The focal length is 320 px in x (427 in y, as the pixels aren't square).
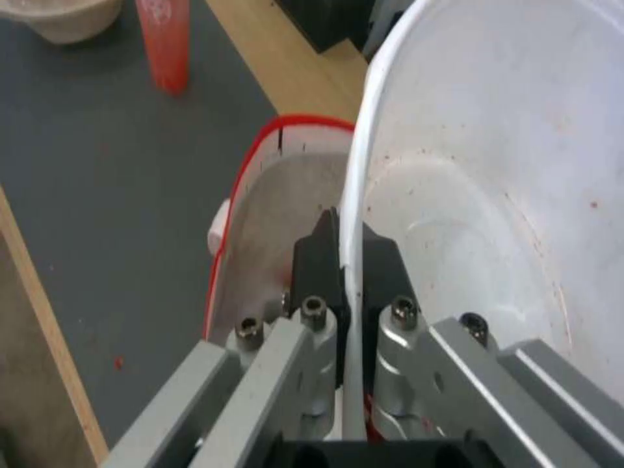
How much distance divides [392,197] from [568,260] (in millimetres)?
114

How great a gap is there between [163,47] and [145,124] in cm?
9.5

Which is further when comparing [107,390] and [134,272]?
[134,272]

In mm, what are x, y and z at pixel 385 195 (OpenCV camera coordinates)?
(43, -16, 190)

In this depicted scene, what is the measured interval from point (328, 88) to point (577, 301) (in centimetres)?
55.4

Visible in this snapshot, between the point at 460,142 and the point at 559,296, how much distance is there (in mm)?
95

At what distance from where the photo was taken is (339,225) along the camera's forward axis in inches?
4.85

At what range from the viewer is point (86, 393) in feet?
1.186

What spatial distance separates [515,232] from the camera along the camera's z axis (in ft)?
0.665

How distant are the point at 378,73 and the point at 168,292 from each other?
0.390 m

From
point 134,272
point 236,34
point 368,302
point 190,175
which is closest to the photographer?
point 368,302

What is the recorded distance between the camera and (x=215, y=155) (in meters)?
0.524

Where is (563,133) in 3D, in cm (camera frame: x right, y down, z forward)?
(15.0, -4.4, 18.9)

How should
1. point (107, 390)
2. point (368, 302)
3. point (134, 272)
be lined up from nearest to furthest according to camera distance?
point (368, 302), point (107, 390), point (134, 272)

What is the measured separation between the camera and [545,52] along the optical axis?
17.7 centimetres

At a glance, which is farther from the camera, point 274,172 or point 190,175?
point 190,175

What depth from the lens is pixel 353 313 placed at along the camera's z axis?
9.9 centimetres

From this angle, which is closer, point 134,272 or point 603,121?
point 603,121

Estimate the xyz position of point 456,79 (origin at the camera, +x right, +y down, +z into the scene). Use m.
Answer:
(0.083, -0.066, 0.182)

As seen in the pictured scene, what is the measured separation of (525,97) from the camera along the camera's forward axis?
190mm

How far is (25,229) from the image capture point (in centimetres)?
40.5

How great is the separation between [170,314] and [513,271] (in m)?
0.390

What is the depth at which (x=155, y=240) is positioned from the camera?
0.446 metres
